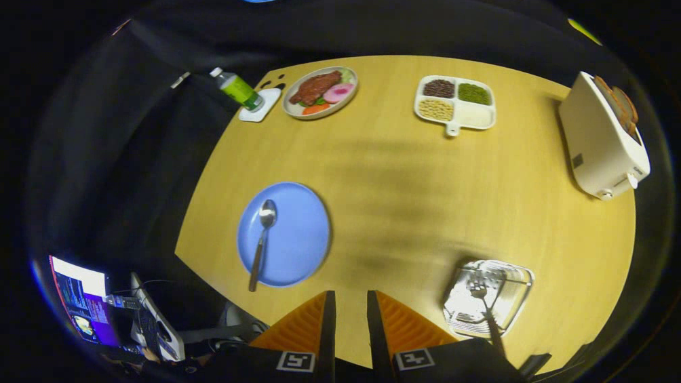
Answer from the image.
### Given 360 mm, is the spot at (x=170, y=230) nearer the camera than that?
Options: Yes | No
No

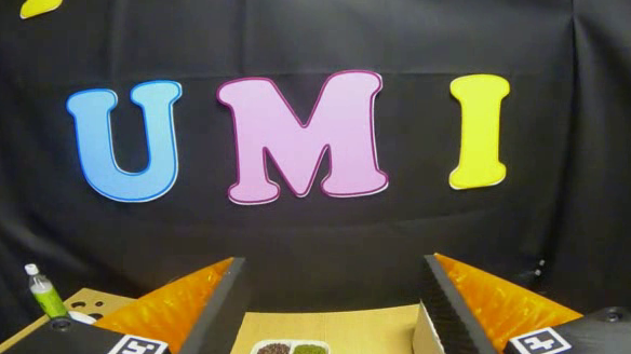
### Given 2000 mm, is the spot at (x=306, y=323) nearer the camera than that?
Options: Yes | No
Yes

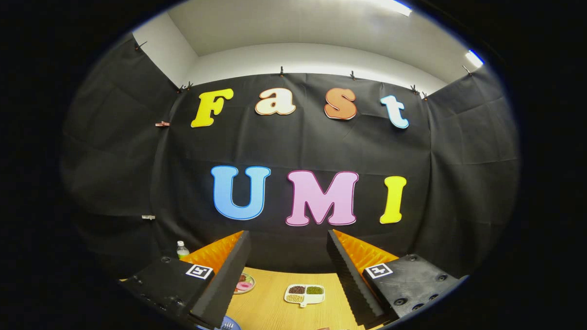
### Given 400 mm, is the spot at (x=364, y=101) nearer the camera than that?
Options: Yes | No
No

